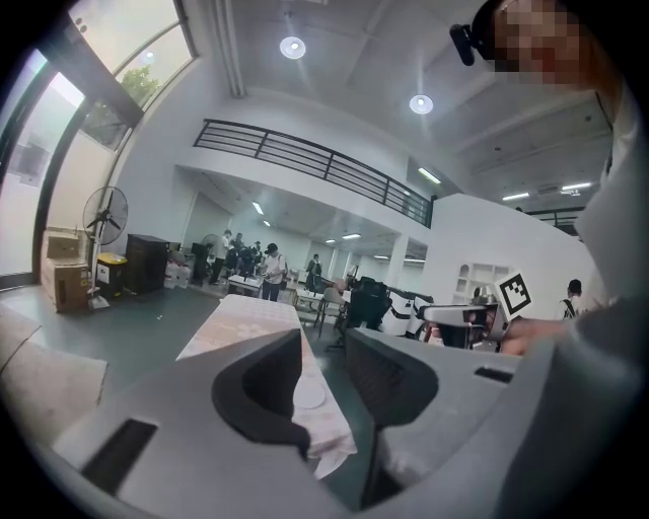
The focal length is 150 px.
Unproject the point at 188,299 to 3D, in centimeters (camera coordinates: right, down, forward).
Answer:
(-248.6, 85.6, 221.5)

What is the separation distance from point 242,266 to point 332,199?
3013 millimetres

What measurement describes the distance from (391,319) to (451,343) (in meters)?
2.632

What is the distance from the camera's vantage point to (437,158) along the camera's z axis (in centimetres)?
339.4

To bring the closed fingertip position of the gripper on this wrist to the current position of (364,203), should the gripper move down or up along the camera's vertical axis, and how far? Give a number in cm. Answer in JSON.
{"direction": "up", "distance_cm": 117.0}

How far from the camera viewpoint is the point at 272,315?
41.27 inches

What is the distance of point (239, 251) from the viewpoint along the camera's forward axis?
403.9cm

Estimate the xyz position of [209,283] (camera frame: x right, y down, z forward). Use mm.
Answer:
(-3339, 884, 3861)

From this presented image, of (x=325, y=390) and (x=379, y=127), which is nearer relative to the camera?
(x=325, y=390)

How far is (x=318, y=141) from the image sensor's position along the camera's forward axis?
3043 millimetres

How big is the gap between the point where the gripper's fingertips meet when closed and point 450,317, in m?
0.216

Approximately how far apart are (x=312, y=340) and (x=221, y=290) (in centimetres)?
299.8

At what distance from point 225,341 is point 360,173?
12.519ft

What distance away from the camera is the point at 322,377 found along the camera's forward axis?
0.550 meters

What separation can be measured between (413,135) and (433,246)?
9.767 ft

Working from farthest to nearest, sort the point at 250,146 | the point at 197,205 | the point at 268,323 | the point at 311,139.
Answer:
1. the point at 197,205
2. the point at 311,139
3. the point at 250,146
4. the point at 268,323

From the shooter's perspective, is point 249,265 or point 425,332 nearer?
point 425,332

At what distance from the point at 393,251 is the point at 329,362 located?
2843mm

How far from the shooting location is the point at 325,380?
53.4cm

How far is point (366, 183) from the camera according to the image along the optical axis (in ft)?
11.042

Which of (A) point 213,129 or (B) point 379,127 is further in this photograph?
(B) point 379,127

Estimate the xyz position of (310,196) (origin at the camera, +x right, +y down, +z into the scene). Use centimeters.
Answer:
(-22.0, -114.0, 288.1)

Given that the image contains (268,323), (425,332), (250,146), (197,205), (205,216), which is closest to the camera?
(268,323)

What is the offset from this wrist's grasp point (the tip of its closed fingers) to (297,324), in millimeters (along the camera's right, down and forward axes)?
(-183, 462, 917)

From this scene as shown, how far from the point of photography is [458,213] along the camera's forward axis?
267.0cm

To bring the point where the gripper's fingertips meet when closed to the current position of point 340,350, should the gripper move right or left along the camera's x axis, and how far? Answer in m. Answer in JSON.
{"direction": "right", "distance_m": 0.278}

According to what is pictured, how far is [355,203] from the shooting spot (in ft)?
10.280
